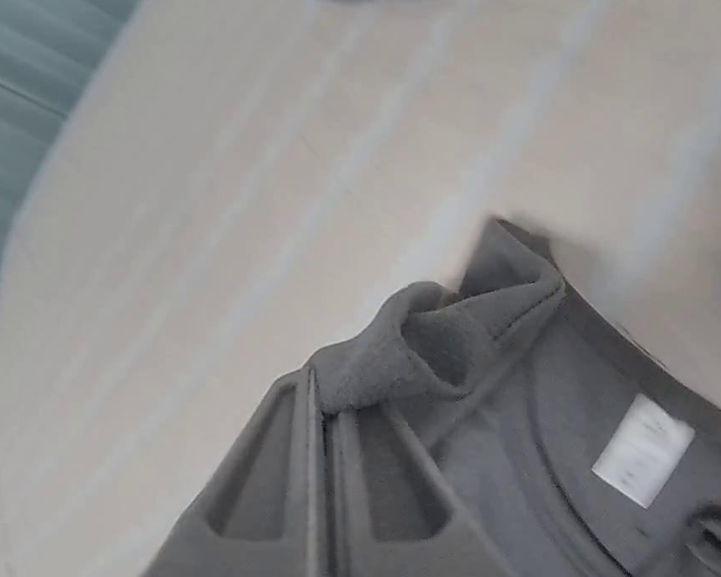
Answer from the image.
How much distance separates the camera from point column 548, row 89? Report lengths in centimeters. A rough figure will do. 18 centimeters
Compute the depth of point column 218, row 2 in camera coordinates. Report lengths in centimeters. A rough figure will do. 48 centimeters
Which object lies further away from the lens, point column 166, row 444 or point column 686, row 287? point column 166, row 444
